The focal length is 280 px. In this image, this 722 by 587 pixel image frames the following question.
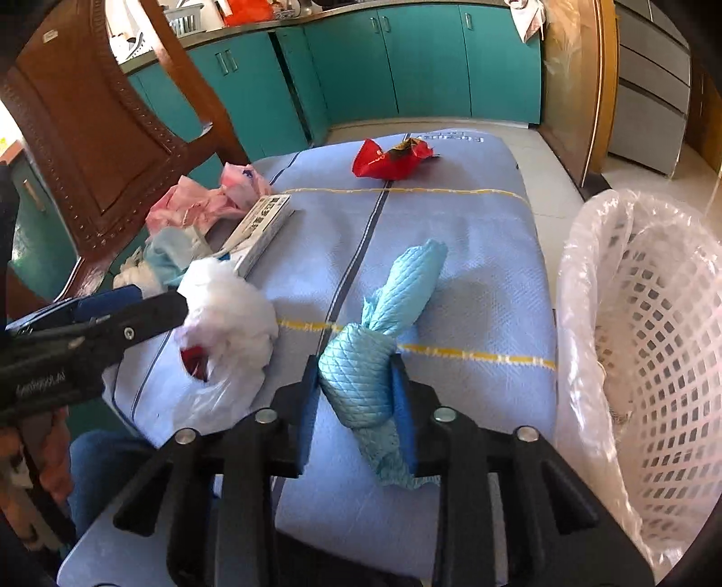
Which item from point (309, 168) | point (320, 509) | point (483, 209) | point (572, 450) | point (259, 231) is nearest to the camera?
point (572, 450)

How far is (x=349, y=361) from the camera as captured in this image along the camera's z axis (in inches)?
4.31

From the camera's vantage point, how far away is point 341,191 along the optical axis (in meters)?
0.271

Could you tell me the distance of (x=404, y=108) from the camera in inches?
51.43

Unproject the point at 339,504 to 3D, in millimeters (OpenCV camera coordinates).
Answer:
(-9, 104, 108)

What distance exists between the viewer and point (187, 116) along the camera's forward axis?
571mm

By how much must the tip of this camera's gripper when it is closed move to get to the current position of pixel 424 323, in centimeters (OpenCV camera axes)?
(3.9, -1.8, 3.1)

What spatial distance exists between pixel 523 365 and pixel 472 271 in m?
0.072

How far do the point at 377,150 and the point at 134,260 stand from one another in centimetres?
29.5

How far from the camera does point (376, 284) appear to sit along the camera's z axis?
18.7 centimetres

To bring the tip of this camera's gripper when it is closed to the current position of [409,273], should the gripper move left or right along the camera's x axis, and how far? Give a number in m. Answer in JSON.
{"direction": "right", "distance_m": 0.025}

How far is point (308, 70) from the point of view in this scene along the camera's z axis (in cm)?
111.3

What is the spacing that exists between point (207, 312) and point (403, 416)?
0.113 metres

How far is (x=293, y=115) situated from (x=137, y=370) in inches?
50.51

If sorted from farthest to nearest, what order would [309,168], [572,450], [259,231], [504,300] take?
[309,168] > [259,231] > [504,300] > [572,450]

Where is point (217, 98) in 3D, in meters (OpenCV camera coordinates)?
(-0.220, -0.305, 0.315)

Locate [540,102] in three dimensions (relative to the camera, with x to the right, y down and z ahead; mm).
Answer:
(1008, -1048, 1001)

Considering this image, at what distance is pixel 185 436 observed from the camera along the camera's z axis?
0.205 feet

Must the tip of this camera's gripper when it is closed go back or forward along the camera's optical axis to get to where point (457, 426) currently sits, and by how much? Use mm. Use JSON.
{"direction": "back", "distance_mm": 58}

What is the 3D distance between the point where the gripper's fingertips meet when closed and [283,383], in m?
0.057

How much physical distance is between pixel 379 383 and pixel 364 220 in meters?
0.157

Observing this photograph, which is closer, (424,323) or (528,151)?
(424,323)

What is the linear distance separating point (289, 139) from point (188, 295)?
1.219 meters

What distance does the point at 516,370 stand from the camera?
0.127 meters

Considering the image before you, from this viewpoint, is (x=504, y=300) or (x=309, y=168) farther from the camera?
(x=309, y=168)

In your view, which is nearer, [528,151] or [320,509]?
[320,509]

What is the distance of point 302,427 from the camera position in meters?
0.077
